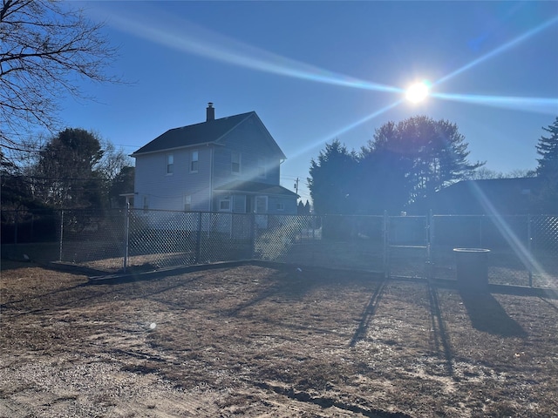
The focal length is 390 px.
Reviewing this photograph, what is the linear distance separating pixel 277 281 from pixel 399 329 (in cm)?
429

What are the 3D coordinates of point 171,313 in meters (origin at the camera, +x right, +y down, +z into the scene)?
(-1.74, 1.69, 6.36)

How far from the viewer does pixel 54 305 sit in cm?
685

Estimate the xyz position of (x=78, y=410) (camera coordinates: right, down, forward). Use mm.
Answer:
(-1615, 1629, 3184)

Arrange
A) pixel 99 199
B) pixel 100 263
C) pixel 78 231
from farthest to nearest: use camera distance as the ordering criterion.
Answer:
pixel 99 199, pixel 78 231, pixel 100 263

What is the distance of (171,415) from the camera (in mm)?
3123

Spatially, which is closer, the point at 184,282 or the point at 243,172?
the point at 184,282

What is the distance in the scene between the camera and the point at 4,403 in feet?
10.8

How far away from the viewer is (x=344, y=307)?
6883mm

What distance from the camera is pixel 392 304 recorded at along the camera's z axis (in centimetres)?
723

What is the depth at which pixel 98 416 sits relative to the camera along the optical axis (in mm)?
3086

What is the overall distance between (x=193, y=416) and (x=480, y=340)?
3.78 metres

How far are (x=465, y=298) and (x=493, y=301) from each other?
1.66 ft

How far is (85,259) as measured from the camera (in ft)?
43.5

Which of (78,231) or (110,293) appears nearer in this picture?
(110,293)

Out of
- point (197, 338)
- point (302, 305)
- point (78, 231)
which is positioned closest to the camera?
point (197, 338)

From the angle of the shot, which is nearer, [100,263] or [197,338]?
[197,338]

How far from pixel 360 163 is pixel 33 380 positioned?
2938 cm

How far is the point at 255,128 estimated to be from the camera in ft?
85.0

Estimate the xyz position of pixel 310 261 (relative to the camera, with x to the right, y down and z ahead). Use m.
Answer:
(1.12, 1.85, 13.86)

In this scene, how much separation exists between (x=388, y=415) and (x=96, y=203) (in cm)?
3141

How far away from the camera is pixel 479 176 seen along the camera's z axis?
170 feet

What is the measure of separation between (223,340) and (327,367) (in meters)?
1.51
